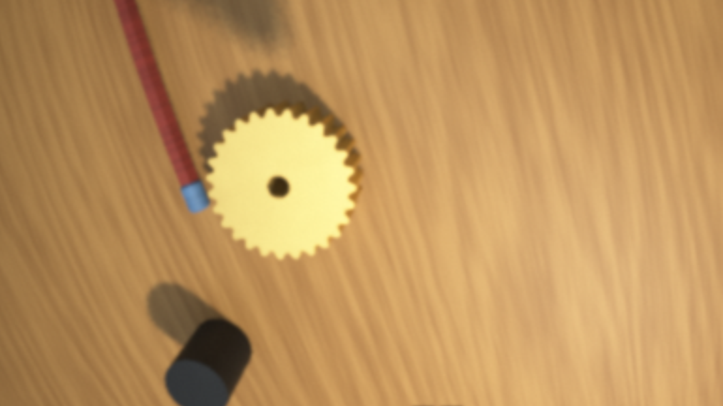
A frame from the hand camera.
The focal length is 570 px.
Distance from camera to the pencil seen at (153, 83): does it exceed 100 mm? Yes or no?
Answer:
yes
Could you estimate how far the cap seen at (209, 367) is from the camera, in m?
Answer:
~0.192 m
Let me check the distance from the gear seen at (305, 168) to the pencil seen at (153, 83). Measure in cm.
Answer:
~6.3 cm
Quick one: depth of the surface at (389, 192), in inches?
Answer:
~7.7 in
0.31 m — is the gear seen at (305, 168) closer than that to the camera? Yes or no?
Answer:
yes
